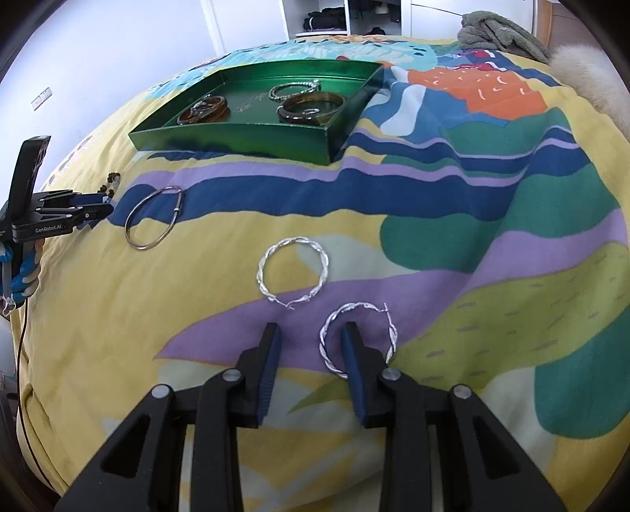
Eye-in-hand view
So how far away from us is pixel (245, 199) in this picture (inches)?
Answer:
Approximately 6.3 in.
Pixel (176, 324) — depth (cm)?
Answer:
Maybe 11.9 cm.
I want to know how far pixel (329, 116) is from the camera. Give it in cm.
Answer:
Roughly 19.6 cm from the viewpoint.
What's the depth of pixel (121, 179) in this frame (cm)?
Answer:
Maybe 22.7 cm.
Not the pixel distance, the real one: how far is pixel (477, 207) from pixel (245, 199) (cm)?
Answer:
Straight line: 15.4 cm.
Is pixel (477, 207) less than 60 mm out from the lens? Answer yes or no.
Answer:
No
